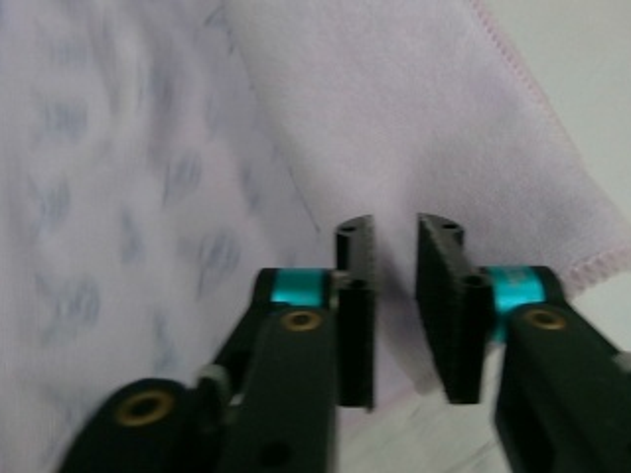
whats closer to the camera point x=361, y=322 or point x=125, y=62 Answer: point x=361, y=322
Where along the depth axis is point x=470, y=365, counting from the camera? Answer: 0.079 meters
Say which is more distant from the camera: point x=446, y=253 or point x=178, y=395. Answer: point x=446, y=253
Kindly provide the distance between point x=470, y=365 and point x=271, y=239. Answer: 0.144 meters
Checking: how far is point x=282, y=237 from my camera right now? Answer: 0.212 meters
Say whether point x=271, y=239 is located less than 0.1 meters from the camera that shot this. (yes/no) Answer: no
